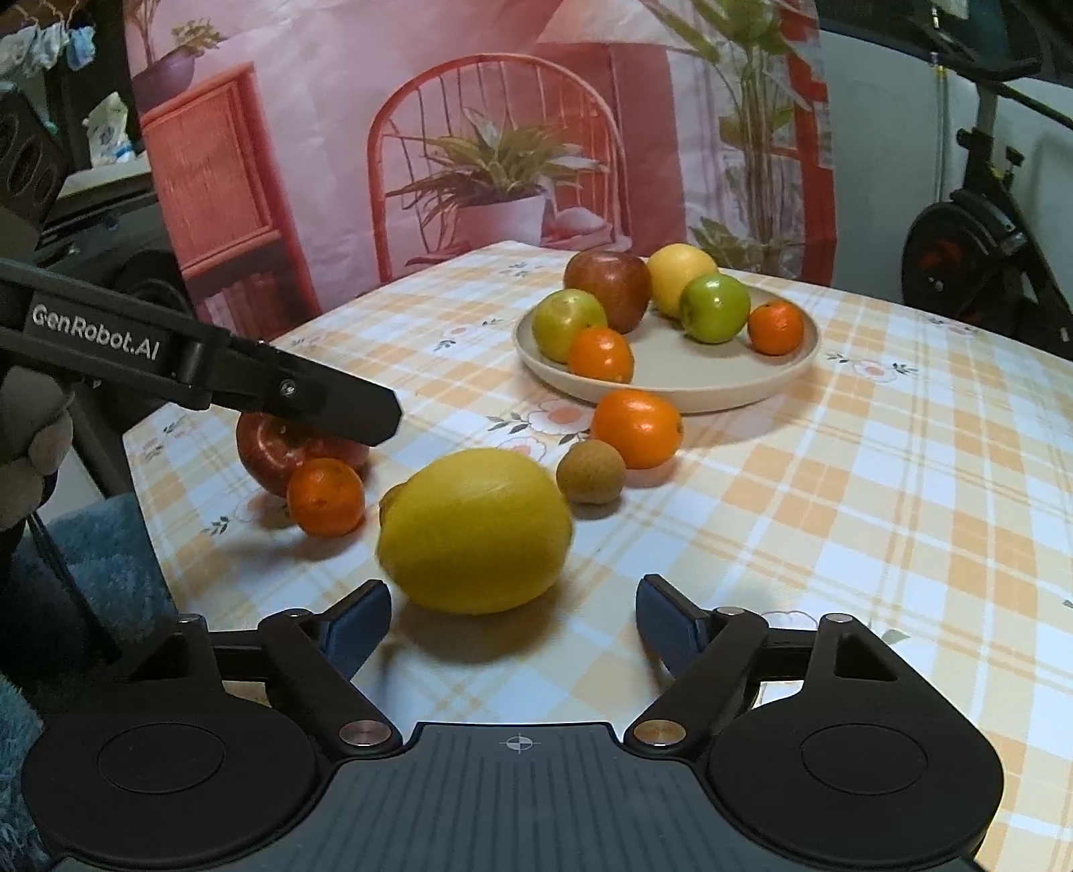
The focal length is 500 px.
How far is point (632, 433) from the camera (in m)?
0.209
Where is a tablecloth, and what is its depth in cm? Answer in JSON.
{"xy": [872, 509], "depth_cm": 17.3}
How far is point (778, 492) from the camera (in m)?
0.196
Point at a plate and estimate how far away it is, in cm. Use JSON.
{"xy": [705, 393], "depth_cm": 22.1}
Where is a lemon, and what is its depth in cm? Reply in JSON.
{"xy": [474, 529], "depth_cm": 12.9}
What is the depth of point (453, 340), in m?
0.395
